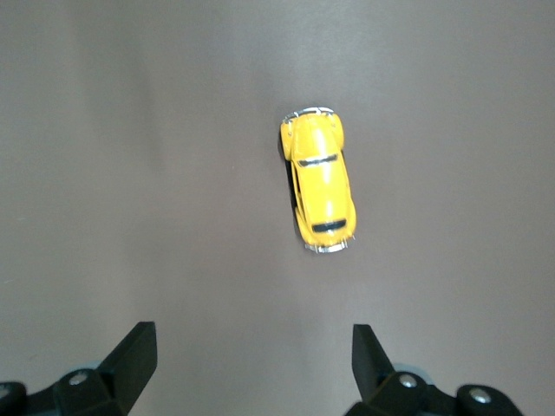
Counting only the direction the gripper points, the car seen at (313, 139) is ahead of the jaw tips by 9.1 cm.
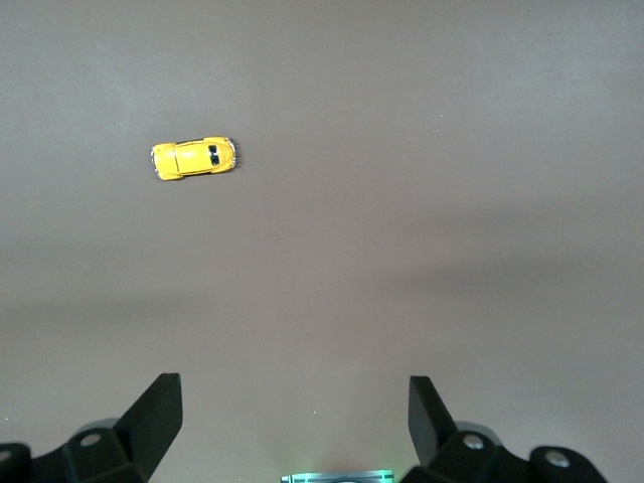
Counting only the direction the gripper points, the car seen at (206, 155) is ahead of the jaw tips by 34.9 cm.
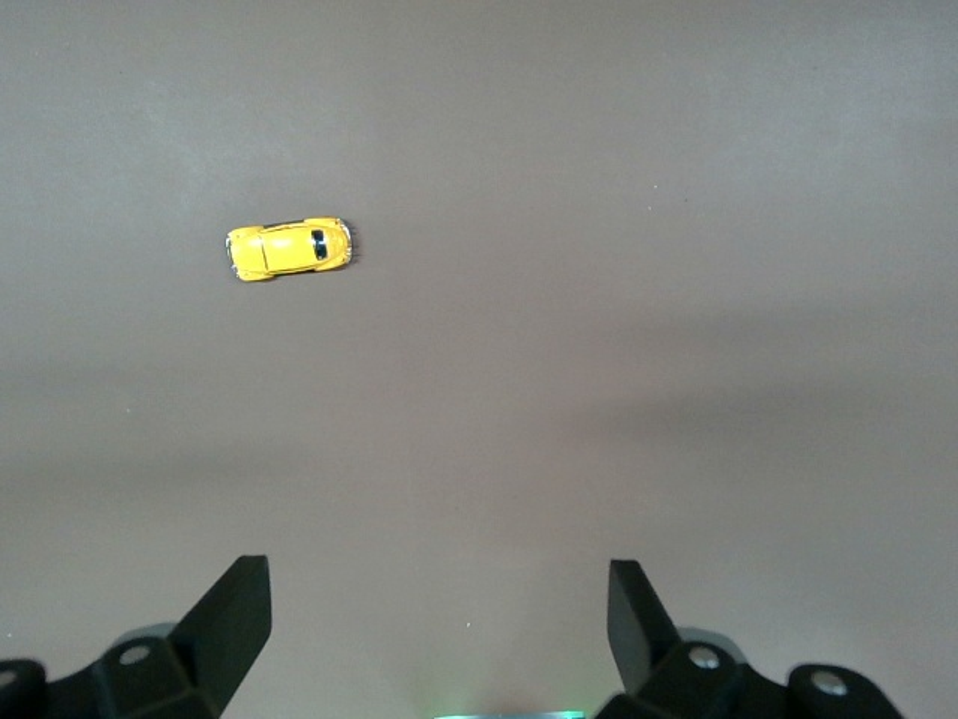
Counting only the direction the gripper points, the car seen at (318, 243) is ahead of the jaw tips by 35.1 cm.
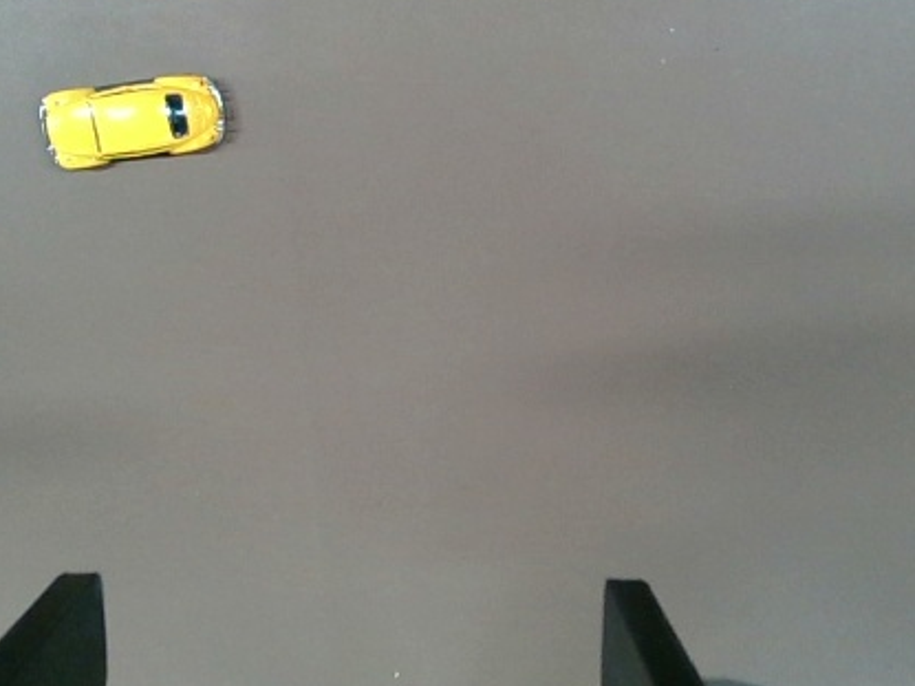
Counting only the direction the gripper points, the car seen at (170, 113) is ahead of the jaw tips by 35.1 cm.
